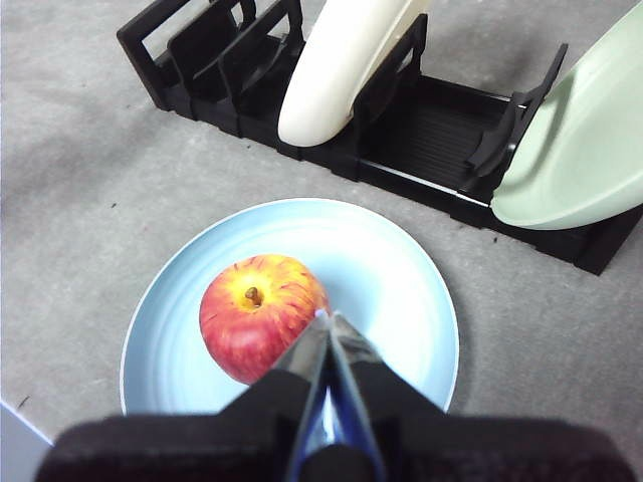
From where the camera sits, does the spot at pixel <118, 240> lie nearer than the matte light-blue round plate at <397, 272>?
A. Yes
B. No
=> B. No
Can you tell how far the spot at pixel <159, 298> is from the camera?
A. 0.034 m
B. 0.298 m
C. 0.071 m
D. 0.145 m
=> B. 0.298 m
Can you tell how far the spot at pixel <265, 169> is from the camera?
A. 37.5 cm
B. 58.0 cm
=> A. 37.5 cm
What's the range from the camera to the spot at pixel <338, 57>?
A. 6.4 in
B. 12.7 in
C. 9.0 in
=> C. 9.0 in
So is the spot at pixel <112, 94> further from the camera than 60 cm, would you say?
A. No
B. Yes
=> A. No
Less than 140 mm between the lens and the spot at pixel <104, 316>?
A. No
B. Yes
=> A. No
